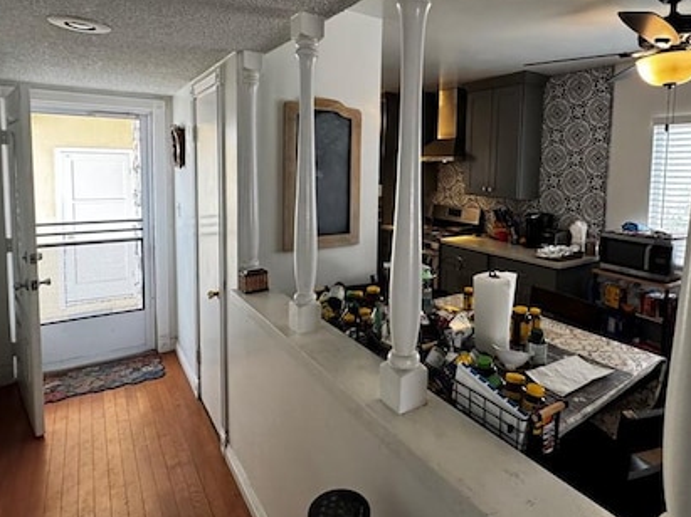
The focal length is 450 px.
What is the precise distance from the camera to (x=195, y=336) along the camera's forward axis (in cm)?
320

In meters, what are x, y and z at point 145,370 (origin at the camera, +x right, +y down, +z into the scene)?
(-1.49, 0.81, 3.75)

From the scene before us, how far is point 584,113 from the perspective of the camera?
3.60 m

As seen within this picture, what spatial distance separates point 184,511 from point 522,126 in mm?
3607

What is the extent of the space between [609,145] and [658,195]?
0.56 metres

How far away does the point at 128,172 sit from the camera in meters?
4.00

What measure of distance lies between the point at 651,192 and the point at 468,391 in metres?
3.00

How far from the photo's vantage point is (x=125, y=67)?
8.52 ft

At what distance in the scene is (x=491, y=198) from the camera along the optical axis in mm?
4624

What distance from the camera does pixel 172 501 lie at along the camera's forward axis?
7.85 feet

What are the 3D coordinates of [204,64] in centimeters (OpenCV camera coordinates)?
(-76, -107, 245)

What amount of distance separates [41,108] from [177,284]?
1.62 metres

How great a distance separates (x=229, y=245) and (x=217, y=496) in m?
1.20

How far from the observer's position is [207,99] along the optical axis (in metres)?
2.64

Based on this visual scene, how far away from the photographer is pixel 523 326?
1910mm

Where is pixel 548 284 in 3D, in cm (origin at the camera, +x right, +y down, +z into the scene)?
(159, 19, 342)

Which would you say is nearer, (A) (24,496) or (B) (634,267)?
(A) (24,496)

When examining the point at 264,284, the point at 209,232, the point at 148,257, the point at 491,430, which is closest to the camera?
the point at 491,430

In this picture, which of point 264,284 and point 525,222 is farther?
point 525,222

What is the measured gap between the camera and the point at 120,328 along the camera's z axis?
3978mm

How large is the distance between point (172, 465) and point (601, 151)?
375 cm

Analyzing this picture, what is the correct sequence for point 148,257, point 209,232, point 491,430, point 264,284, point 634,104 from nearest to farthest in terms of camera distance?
point 491,430
point 264,284
point 209,232
point 634,104
point 148,257

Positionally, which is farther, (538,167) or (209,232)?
(538,167)
